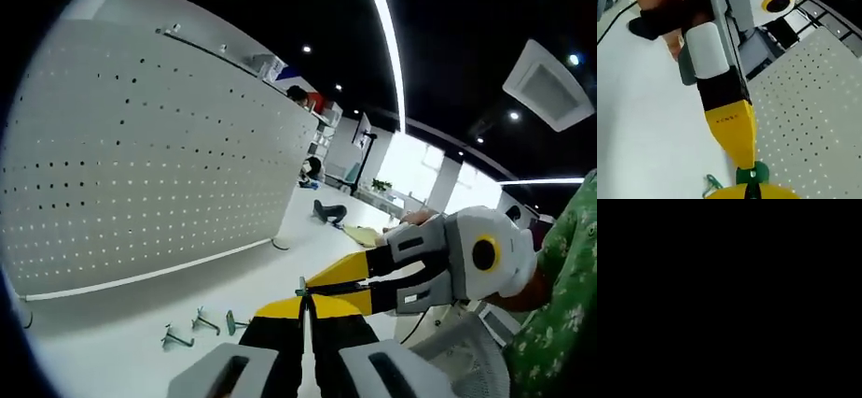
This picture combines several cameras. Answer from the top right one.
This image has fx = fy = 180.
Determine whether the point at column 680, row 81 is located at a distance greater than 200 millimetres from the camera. yep
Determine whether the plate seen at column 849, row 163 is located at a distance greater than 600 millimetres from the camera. nope
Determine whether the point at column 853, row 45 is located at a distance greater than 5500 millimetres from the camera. nope
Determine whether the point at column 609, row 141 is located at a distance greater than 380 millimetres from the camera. nope
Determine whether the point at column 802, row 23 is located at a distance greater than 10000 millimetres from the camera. nope
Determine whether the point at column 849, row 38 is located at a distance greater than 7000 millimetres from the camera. nope
